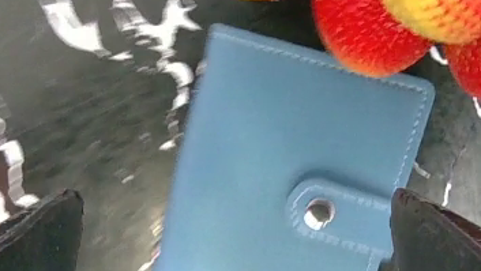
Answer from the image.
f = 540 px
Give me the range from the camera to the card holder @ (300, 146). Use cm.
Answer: 18.7 cm.
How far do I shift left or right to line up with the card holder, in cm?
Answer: Right 2.2 cm.
